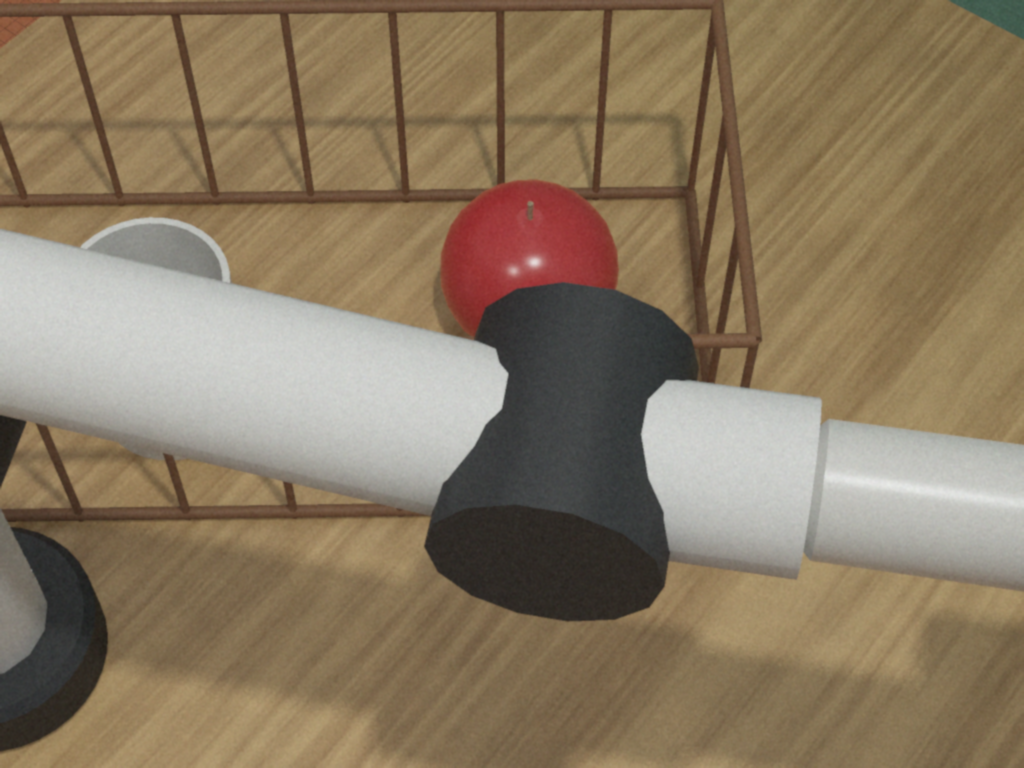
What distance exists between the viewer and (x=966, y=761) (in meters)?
0.71

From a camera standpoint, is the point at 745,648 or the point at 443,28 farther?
the point at 443,28

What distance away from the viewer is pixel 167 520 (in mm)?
771

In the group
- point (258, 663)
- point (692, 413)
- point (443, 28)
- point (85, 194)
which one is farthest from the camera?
point (443, 28)

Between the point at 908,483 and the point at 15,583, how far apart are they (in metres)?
0.35

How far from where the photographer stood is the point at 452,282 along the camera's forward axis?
77.8 cm

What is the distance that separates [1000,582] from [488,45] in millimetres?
520

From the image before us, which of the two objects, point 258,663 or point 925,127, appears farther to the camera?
point 925,127

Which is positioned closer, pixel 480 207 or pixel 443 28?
pixel 480 207

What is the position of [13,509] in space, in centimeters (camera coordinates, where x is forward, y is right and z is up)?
(76.6, -21.8, -5.5)

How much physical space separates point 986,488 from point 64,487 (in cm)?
41.8

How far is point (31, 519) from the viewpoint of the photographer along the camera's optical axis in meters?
0.77

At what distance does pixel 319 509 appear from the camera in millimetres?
766

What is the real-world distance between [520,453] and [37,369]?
135 mm

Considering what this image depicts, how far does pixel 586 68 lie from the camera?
36.01 inches

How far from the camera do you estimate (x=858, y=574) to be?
0.76 meters

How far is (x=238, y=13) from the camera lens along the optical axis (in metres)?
0.75

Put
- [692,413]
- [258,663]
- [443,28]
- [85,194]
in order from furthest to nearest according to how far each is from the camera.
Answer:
[443,28] → [85,194] → [258,663] → [692,413]

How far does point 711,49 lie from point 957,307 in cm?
17.5

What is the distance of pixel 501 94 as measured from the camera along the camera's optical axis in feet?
2.63

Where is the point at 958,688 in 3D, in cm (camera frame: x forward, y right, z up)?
(72.9, 18.6, -12.7)

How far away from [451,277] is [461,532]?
310 millimetres

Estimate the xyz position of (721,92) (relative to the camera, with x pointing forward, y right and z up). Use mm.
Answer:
(727, 87, 121)
